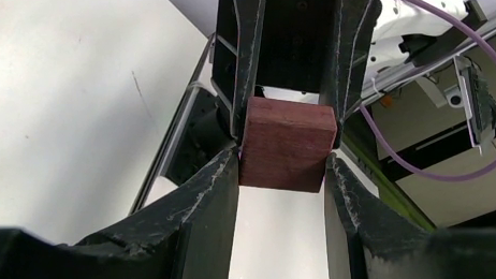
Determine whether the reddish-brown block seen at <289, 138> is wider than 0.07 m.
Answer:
No
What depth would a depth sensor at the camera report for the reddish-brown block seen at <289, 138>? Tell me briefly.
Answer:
Roughly 0.142 m from the viewpoint.
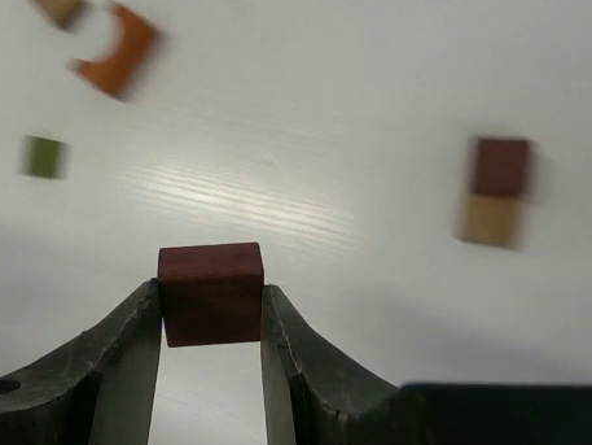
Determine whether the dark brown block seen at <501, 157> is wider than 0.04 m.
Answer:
No
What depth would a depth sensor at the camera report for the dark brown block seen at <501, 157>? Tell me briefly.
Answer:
Roughly 0.278 m from the viewpoint.
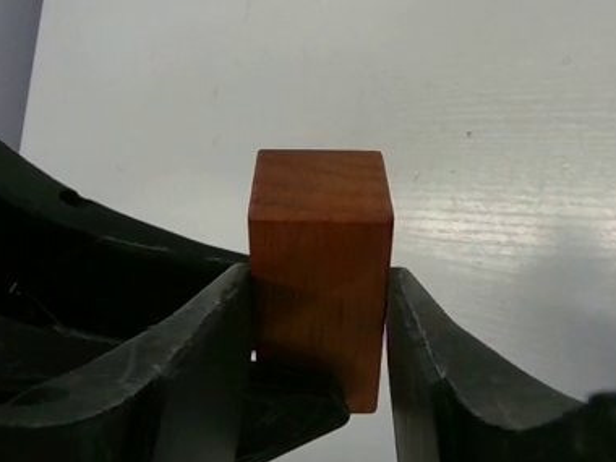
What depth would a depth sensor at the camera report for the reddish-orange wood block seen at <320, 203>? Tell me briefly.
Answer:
Roughly 0.132 m from the viewpoint.
